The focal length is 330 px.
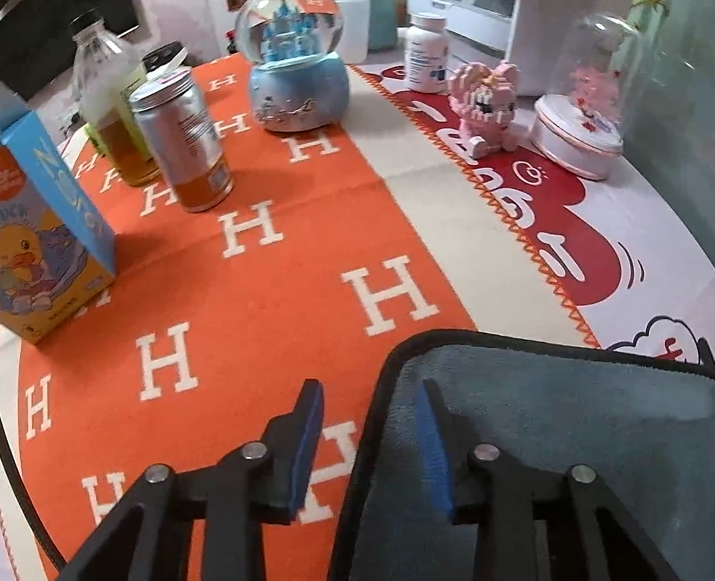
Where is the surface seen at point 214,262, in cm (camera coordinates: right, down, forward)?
(-9.9, -2.0, 21.2)

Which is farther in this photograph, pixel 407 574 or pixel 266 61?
pixel 266 61

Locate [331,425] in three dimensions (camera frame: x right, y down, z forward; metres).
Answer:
(-0.013, 0.067, 0.156)

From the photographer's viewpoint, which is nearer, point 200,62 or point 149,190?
point 149,190

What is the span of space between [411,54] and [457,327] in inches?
12.41

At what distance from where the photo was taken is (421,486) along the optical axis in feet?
0.428

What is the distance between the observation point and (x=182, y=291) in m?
0.202

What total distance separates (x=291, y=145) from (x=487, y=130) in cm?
17.7

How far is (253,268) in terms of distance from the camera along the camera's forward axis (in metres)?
0.208

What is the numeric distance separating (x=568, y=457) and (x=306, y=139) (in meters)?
0.315

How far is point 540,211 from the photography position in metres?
0.231

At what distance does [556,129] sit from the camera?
0.242 metres

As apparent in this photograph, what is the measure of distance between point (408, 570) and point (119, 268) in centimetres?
28.4

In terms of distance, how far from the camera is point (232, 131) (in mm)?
305

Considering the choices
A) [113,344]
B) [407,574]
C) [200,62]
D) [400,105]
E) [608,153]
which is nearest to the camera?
[407,574]

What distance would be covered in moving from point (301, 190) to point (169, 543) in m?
0.238

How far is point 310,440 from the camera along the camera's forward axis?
0.294 ft

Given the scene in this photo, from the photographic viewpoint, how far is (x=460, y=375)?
155mm

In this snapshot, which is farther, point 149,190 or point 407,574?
point 149,190

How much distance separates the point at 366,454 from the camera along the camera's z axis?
0.140 m

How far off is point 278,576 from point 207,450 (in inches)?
3.06

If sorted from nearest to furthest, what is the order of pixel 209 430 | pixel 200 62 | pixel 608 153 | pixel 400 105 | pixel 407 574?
pixel 407 574, pixel 209 430, pixel 608 153, pixel 400 105, pixel 200 62

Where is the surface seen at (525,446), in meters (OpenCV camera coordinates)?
(0.082, 0.076, 0.133)
